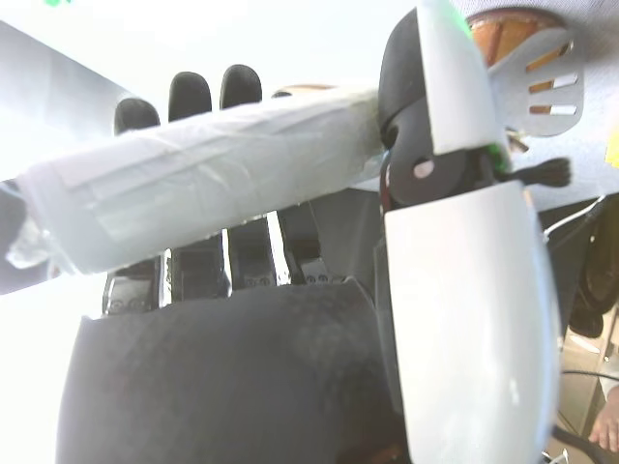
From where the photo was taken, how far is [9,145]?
12.79 inches

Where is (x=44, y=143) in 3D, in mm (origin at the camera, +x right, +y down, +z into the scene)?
(-321, -127, 351)

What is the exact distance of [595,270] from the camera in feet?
3.064

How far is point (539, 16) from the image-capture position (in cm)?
14.8

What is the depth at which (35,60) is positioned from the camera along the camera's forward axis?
0.326m

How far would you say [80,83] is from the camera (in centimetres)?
36.9

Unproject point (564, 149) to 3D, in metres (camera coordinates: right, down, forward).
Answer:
(0.235, -0.093, 0.274)

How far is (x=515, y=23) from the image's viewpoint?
15.4 centimetres

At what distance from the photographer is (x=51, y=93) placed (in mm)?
347

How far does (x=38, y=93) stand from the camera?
0.337 meters

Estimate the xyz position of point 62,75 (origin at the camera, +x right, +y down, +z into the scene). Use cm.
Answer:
(-30.2, -21.0, 35.2)

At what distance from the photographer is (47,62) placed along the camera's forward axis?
1.106 ft
